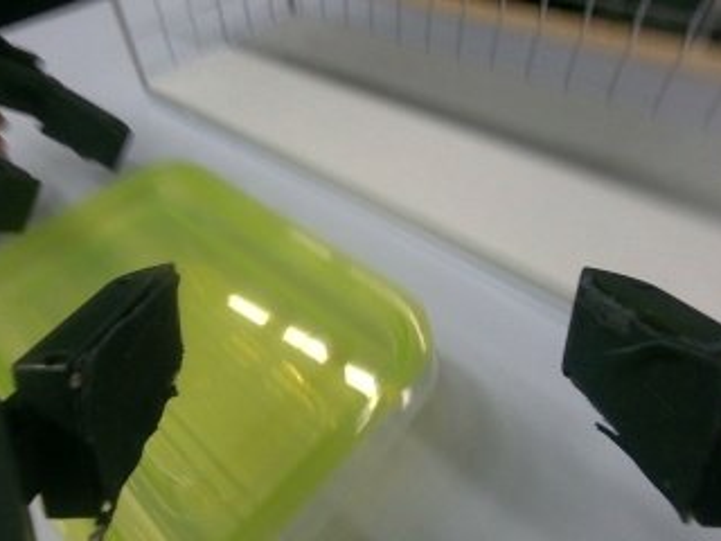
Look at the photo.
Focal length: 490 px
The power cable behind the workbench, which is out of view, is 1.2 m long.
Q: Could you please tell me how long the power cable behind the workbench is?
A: The power cable is 1.2 m long.
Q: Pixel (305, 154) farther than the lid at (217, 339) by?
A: around 6.7 centimetres
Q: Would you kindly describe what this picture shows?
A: A slightly blurry close view shows a container with a shiny lime-green lid on a pale surface, with dark gripper fingers at the edges and a white wire rack behind.
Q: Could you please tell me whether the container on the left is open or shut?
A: It is shut, with its lid on.
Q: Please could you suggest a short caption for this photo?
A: Lime-green lidded container near a robot gripper
